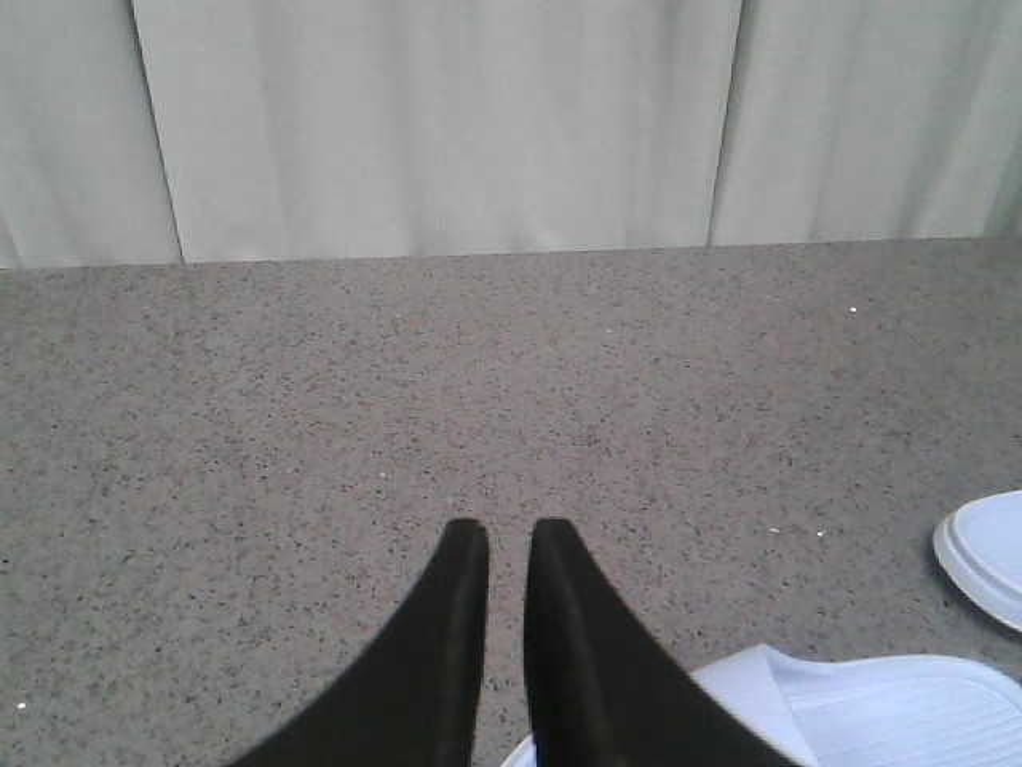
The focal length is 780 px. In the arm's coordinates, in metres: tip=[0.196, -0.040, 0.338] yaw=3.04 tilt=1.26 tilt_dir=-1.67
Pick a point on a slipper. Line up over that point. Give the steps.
Slipper: pixel (978, 544)
Going straight down, the gripper lands: below the image
Offset right in the image ≈ 0.242 m
Offset up in the image ≈ 0.180 m
Image right, in the arm's axes = (cos(yaw), sin(yaw)) = (cos(3.04), sin(3.04)) = (-0.995, 0.101)
Image up, in the arm's axes = (-sin(yaw), cos(yaw)) = (-0.101, -0.995)
Move = offset right · image right + offset up · image up = 0.242 · (-0.995, 0.101) + 0.180 · (-0.101, -0.995) = (-0.259, -0.155) m
New position = tip + move = (0.196, -0.040) + (-0.259, -0.155) = (-0.063, -0.195) m
Distance to move = √((-0.259)² + (-0.155)²) = 0.302 m
Already lined up (within 0.02 m)? 0.302 ≥ 0.02, so no
